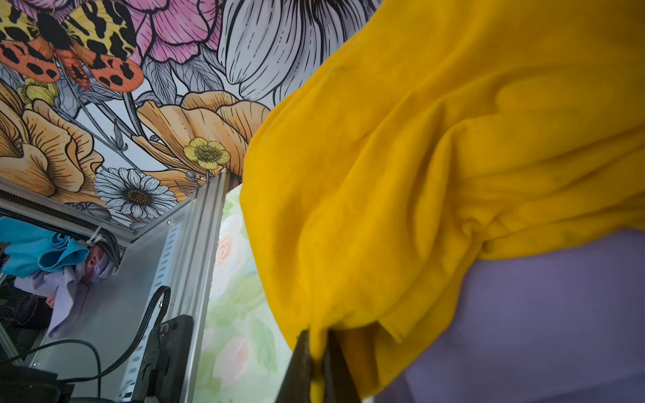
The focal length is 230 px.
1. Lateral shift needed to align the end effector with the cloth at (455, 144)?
About 5.6 cm to the right.
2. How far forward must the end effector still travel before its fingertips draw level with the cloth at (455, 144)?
About 2.7 cm, forward only.
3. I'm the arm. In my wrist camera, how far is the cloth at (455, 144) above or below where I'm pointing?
A correction of 7.0 cm up.
